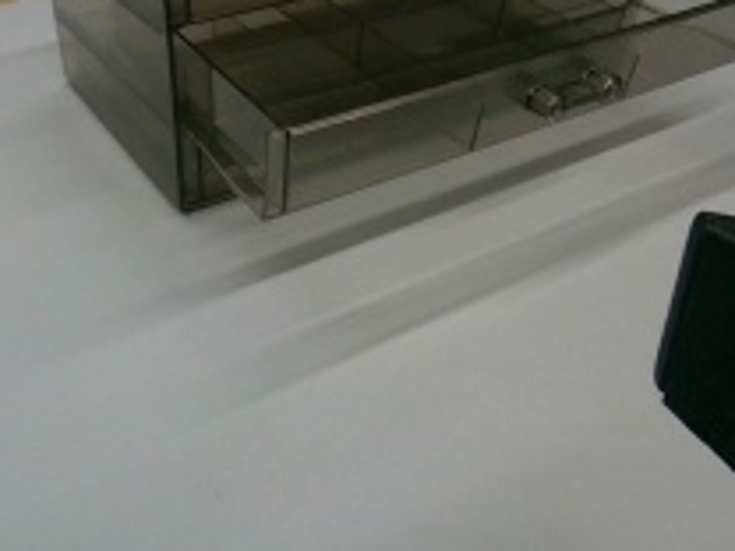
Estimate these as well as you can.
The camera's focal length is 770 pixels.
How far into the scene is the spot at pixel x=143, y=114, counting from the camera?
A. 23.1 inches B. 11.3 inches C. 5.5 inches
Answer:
B. 11.3 inches
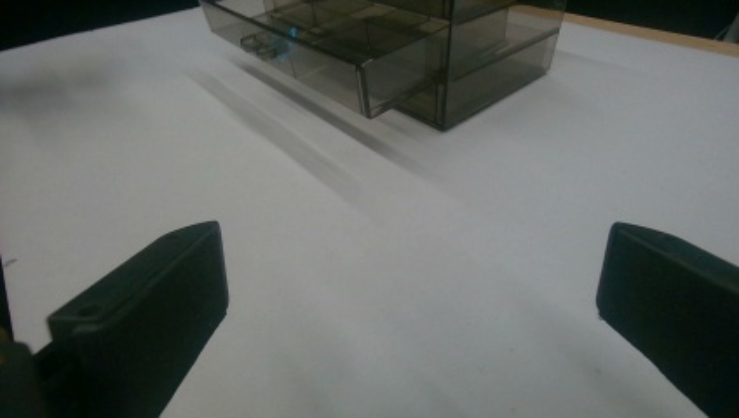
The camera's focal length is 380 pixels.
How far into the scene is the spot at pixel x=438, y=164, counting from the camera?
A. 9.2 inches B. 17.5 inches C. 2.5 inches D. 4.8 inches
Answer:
A. 9.2 inches
